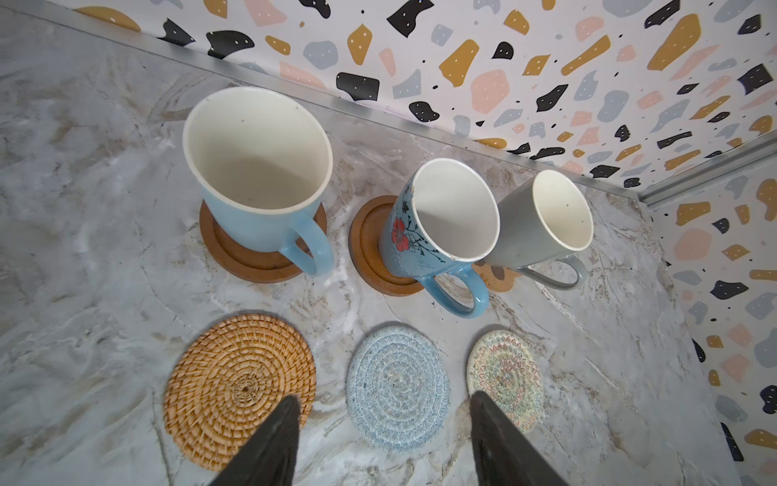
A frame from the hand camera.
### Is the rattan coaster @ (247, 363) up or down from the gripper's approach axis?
Down

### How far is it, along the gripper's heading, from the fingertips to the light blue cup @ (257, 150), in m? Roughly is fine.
0.16 m

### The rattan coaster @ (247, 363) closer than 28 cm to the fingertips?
Yes

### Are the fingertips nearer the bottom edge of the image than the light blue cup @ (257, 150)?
Yes

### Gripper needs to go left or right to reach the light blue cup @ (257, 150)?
Left

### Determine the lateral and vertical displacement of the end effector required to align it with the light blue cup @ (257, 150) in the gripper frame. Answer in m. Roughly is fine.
0.09 m left, then 0.06 m up

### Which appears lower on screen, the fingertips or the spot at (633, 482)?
The spot at (633, 482)

